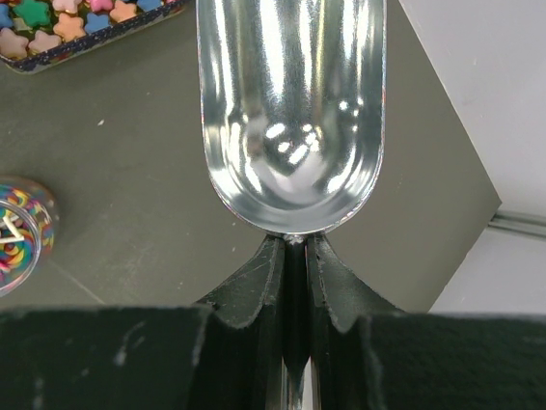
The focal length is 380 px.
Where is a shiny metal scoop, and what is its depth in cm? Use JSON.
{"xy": [292, 18], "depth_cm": 13.1}
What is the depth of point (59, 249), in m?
0.343
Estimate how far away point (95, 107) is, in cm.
34.9
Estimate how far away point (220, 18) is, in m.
0.133
